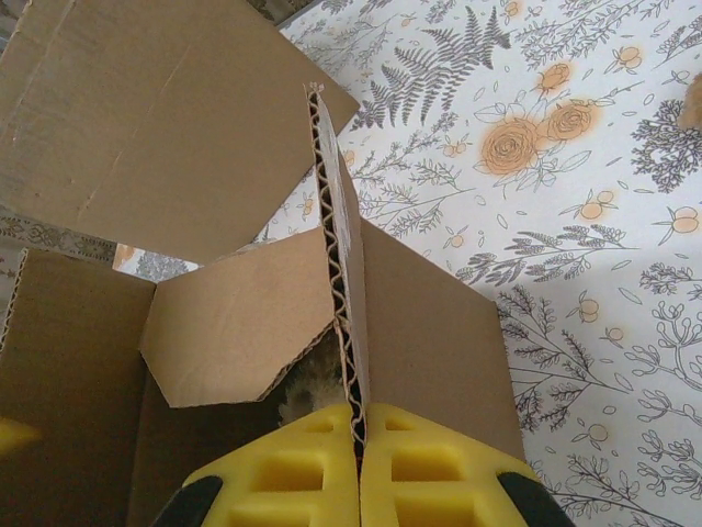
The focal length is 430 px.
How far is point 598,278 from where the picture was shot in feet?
0.828

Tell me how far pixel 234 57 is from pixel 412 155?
0.161m

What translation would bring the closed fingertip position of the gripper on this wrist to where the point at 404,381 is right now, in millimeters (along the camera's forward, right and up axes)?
(54, 16, -5)

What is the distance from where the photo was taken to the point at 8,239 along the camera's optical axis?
637mm

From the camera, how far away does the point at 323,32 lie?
1.614 ft

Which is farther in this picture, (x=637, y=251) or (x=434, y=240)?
(x=434, y=240)

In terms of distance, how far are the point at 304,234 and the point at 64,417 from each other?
0.438ft

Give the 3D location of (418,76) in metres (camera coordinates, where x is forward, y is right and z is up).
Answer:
(0.383, 0.058, 0.167)

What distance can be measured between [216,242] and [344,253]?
0.380 m

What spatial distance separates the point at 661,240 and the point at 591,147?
75 millimetres

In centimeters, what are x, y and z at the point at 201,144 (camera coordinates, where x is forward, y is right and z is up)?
(35.9, -12.9, 10.0)

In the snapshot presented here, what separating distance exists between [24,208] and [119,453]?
0.751 ft

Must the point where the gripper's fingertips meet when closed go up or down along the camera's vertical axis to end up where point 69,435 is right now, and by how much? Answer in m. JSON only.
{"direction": "down", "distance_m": 0.040}

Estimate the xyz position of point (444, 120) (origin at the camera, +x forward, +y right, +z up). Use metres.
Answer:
(0.352, 0.075, 0.118)

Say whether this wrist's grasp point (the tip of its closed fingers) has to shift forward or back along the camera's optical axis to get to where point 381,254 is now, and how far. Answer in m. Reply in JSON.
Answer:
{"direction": "forward", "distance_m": 0.066}

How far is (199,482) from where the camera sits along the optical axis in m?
0.063

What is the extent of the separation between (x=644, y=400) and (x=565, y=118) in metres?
0.184

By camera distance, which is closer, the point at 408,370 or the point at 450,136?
the point at 408,370

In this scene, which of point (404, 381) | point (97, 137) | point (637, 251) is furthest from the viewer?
point (97, 137)

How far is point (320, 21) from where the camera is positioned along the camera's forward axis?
501 millimetres

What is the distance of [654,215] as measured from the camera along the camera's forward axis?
0.243 m

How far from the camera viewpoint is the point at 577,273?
0.853 ft

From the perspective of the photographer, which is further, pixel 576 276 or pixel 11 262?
pixel 11 262

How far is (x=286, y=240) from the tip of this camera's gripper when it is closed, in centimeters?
9.9

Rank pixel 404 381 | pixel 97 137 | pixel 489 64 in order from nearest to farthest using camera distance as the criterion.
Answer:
pixel 404 381 < pixel 97 137 < pixel 489 64

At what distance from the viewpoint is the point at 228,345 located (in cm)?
17.4

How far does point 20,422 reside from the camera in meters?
0.172
